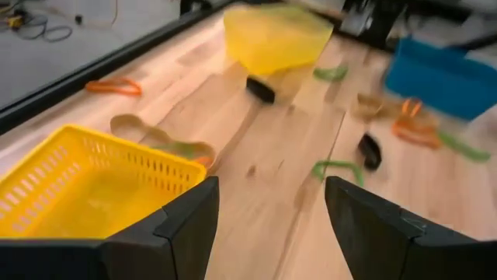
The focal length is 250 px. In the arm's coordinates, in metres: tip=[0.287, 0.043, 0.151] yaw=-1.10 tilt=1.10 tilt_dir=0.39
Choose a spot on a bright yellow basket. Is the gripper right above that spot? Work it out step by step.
Bright yellow basket: at (94, 187)
Spot straight below the gripper: below the picture
Offset right in the picture ≈ -0.155 m
Offset up in the picture ≈ 0.087 m
Picture right, in the arm's axes = (cos(yaw), sin(yaw)) = (cos(-1.10), sin(-1.10)) = (0.454, -0.891)
Picture up, in the arm's axes = (-sin(yaw), cos(yaw)) = (0.891, 0.454)
Move = offset right × picture right + offset up × picture up = -0.155 × (0.454, -0.891) + 0.087 × (0.891, 0.454) = (0.007, 0.178) m
Target = tip + move = (0.287, 0.043) + (0.007, 0.178) = (0.294, 0.221) m
Length of the move = √(0.007² + 0.178²) = 0.178 m
Lined up (within 0.02 m)? 0.178 ≥ 0.02, so no
